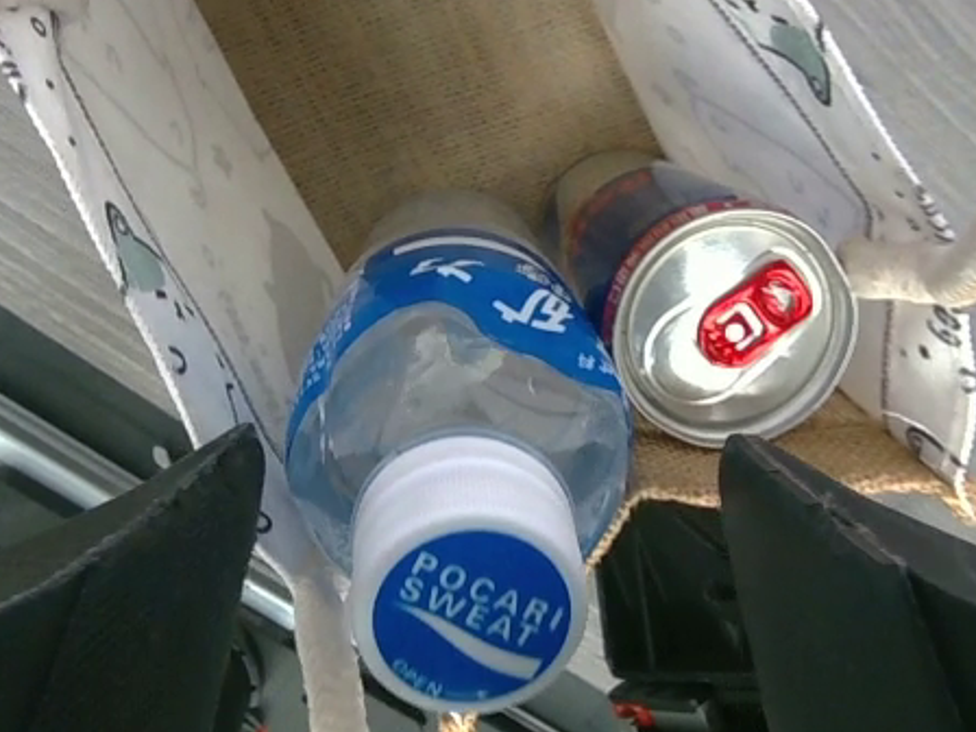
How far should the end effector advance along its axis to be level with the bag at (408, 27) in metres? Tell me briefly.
Something like 0.175 m.
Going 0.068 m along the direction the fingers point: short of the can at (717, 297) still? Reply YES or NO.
NO
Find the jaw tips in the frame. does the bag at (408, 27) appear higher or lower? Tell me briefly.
The bag at (408, 27) is higher in the frame.
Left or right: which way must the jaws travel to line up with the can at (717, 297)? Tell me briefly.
Easy: right.
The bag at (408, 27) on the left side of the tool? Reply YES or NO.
YES
